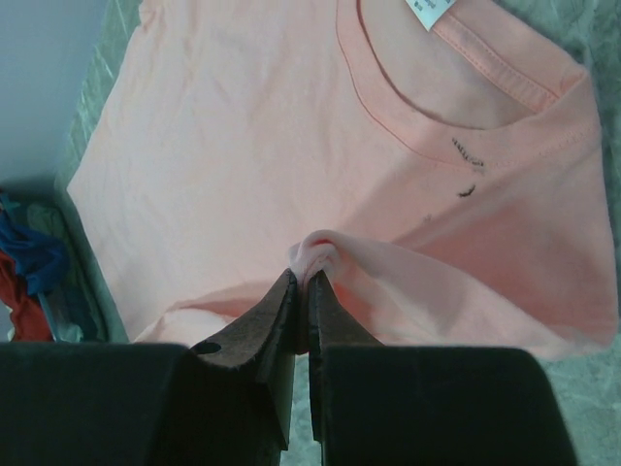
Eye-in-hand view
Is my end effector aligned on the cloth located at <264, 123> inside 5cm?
nope

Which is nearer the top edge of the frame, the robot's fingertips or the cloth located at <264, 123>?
the cloth located at <264, 123>

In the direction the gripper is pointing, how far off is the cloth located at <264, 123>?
184mm

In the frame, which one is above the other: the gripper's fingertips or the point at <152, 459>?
the gripper's fingertips

